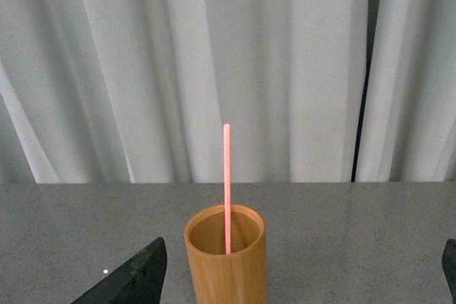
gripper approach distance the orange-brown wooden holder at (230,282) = 147 mm
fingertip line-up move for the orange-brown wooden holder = 47 mm to the left; 179 mm down
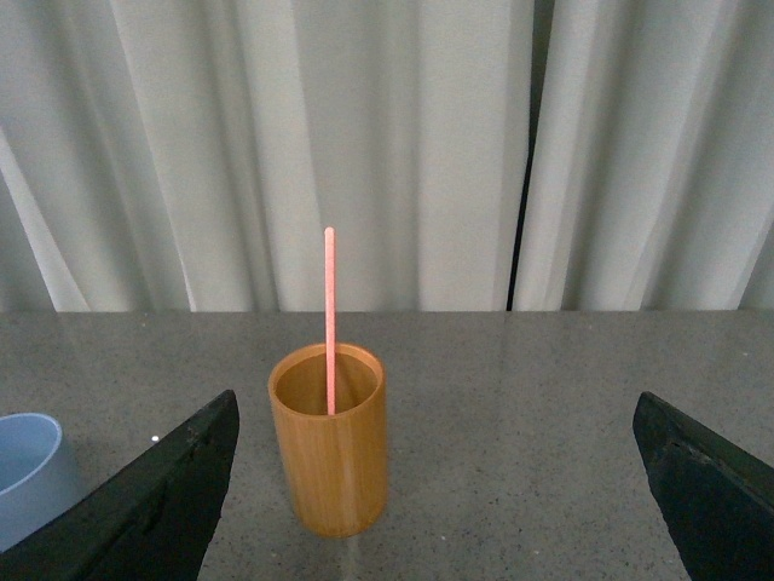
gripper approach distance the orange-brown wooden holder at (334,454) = 146 mm
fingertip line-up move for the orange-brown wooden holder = 44 mm to the left; 179 mm down
